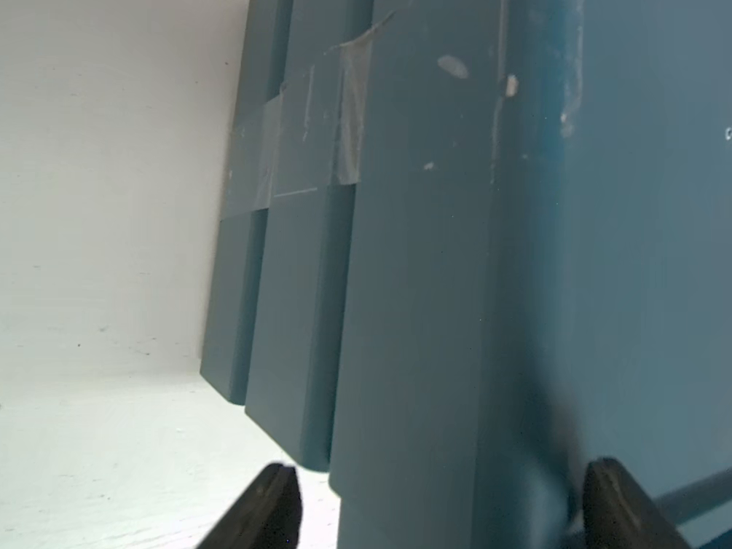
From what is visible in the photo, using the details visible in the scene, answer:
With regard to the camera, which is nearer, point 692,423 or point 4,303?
point 692,423

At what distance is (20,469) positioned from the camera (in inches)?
9.86

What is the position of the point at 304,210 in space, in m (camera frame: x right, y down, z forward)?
(-0.020, -0.021, 0.171)

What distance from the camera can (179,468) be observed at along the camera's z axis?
27.9cm

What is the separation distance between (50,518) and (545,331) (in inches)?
9.97

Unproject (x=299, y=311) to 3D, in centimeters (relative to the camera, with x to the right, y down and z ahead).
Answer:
(-2.0, 1.0, 16.5)

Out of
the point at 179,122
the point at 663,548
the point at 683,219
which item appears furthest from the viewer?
the point at 179,122

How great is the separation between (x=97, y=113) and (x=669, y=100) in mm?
249

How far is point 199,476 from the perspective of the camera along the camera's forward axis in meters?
0.284

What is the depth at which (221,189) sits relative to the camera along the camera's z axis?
27.9 cm

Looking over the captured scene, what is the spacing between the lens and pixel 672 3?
0.379 feet

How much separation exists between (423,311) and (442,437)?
0.079 feet

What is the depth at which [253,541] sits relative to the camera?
0.084 metres

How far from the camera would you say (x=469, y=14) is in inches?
4.01

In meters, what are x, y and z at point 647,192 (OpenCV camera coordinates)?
(0.069, -0.019, 0.110)

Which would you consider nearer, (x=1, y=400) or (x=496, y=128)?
(x=496, y=128)

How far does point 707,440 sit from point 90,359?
10.02 inches

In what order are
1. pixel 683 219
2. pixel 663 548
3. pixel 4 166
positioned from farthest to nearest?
pixel 4 166, pixel 683 219, pixel 663 548

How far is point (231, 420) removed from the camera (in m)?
0.289

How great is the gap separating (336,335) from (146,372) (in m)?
0.155

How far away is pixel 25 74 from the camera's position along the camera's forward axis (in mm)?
238

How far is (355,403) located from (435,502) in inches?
1.42

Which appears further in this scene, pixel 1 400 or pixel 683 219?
pixel 1 400
